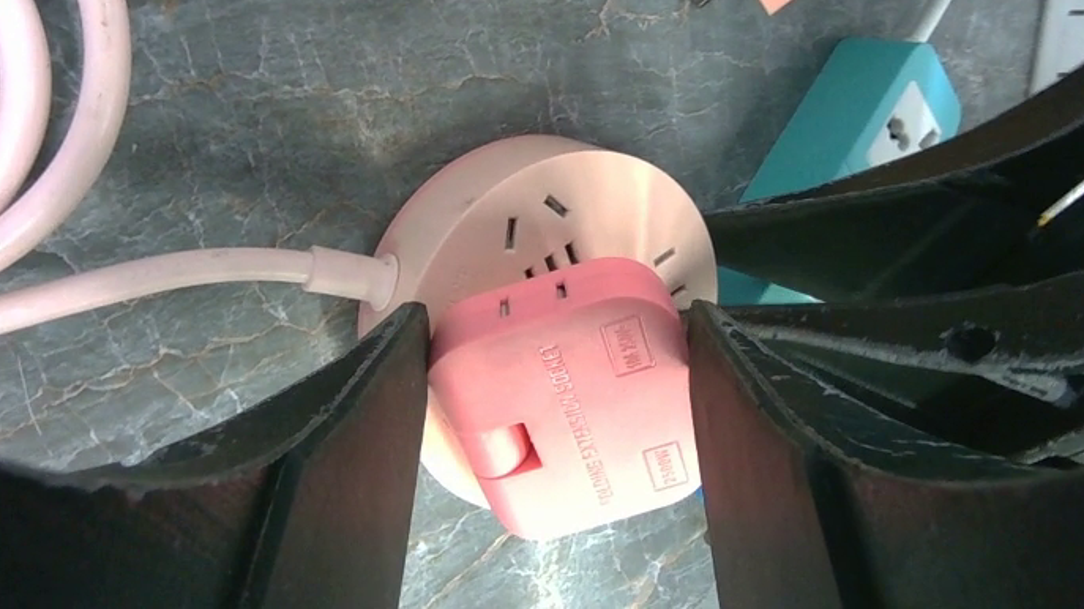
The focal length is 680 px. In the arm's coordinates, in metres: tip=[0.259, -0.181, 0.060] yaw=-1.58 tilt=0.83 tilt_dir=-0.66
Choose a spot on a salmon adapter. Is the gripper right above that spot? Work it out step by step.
Salmon adapter: pixel (559, 349)
Spot straight below the gripper: (558, 317)
Gap right in the picture ≈ -0.006 m
Gap up in the picture ≈ -0.002 m
Picture right, in the arm's axes = (cos(yaw), sin(yaw)) = (cos(-1.58), sin(-1.58)) = (-0.009, -1.000)
Picture up, in the arm's axes = (-sin(yaw), cos(yaw)) = (1.000, -0.009)
Move = gap right * picture right + gap up * picture up = -0.006 * (-0.009, -1.000) + (-0.002) * (1.000, -0.009) = (-0.002, 0.006) m
Target = tip + move = (0.259, -0.181) + (-0.002, 0.006) = (0.257, -0.175) m
Distance to move = sqrt((-0.002)^2 + 0.006^2) = 0.006 m
Lined up (within 0.02 m)? 0.006 < 0.02, so yes
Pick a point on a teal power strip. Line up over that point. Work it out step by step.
Teal power strip: pixel (879, 111)
Spot straight below the gripper: (558, 317)
Gap right in the picture ≈ 0.140 m
Gap up in the picture ≈ 0.037 m
Picture right, in the arm's axes = (cos(yaw), sin(yaw)) = (cos(-1.58), sin(-1.58)) = (-0.009, -1.000)
Picture up, in the arm's axes = (-sin(yaw), cos(yaw)) = (1.000, -0.009)
Move = gap right * picture right + gap up * picture up = 0.140 * (-0.009, -1.000) + 0.037 * (1.000, -0.009) = (0.036, -0.140) m
Target = tip + move = (0.259, -0.181) + (0.036, -0.140) = (0.295, -0.321) m
Distance to move = sqrt(0.036^2 + (-0.140)^2) = 0.145 m
Lined up already (within 0.02 m)? 0.145 >= 0.02, so no
